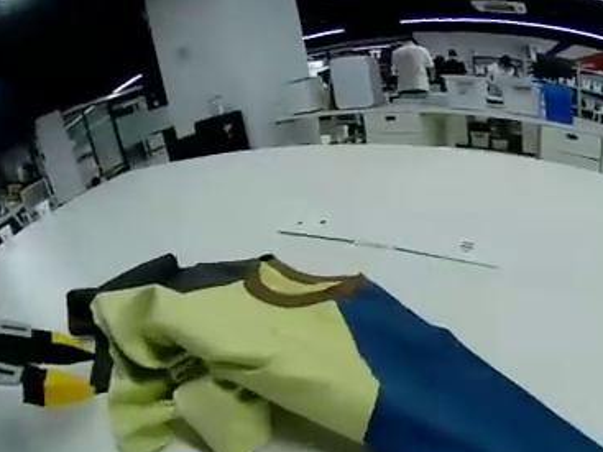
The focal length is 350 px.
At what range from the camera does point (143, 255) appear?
52.0 centimetres

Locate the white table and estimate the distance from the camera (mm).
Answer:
(577, 272), 290 mm

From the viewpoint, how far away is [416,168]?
0.71 m

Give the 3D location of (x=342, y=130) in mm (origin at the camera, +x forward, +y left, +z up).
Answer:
(3803, -452, 1094)

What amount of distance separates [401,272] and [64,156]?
6.43 meters

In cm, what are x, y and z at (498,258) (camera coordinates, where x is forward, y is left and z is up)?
(33.6, -21.5, -2.5)

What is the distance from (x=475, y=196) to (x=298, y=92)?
226.6 centimetres

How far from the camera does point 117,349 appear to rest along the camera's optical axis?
0.24 m

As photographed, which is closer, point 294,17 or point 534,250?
point 534,250

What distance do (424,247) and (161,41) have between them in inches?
134.64

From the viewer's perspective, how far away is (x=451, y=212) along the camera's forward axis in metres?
0.46

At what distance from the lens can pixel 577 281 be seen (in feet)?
0.90

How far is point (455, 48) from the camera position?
17.157ft

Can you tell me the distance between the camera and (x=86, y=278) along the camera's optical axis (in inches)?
19.28

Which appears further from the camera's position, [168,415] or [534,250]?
[534,250]

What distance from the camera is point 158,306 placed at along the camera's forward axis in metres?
0.21

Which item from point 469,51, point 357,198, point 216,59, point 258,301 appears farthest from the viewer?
point 469,51

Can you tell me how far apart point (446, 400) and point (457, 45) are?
6654mm
